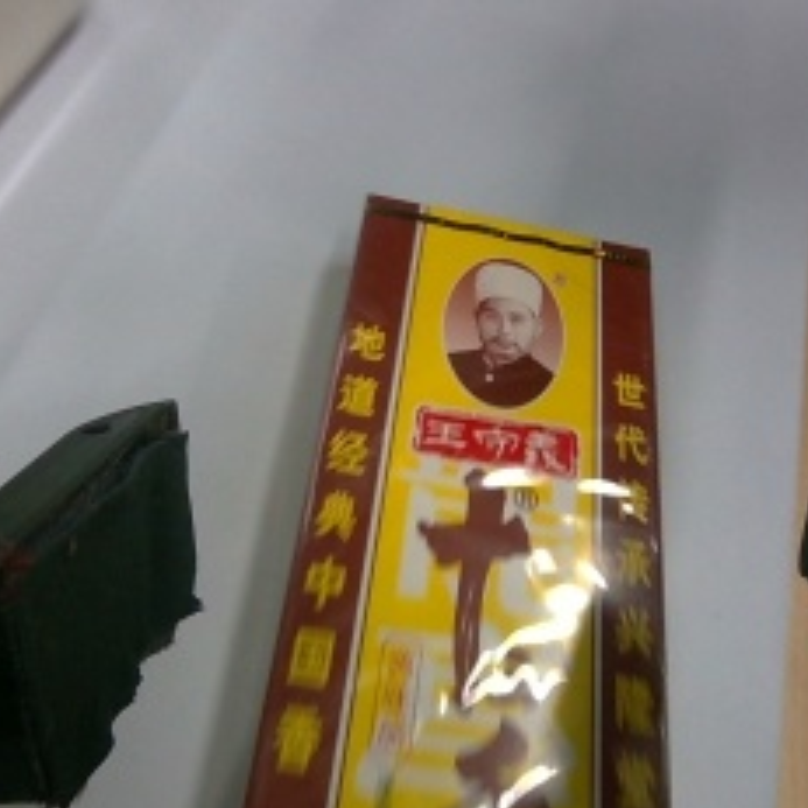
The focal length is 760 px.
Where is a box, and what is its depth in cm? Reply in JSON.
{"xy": [466, 708], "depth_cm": 10.7}
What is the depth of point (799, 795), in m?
0.13
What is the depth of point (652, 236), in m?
0.19
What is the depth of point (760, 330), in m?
0.18
